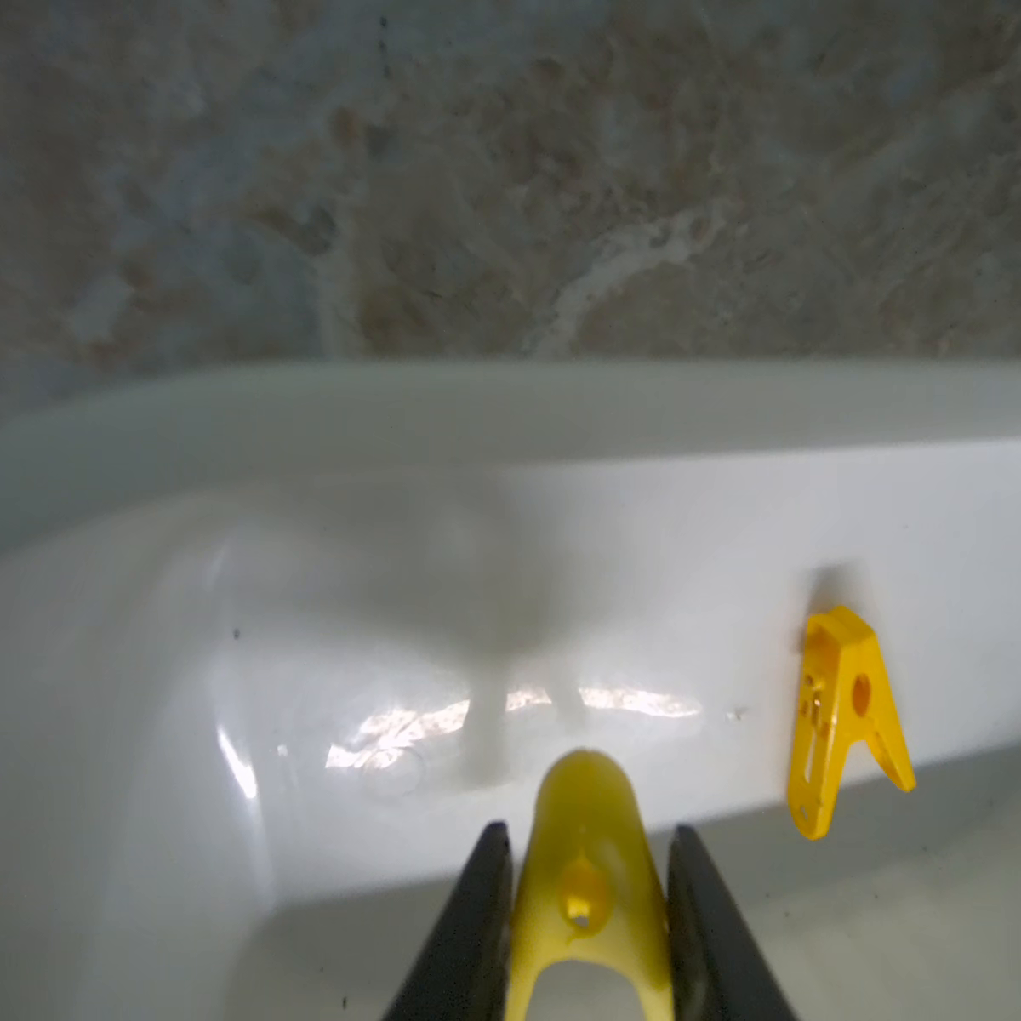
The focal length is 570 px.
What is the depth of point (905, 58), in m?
0.102
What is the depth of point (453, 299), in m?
0.095
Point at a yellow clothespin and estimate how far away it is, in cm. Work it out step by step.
Location: (844, 699)
Edges: (794, 731), (894, 705)
Apparent size = √((894 - 794)² + (731 - 705)²) = 103 px
Real size ≈ 2.4 cm
Distance = focal length × real size / apparent size = 570 × 2.4 / 103 = 13.3 cm
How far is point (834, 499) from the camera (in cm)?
12.5
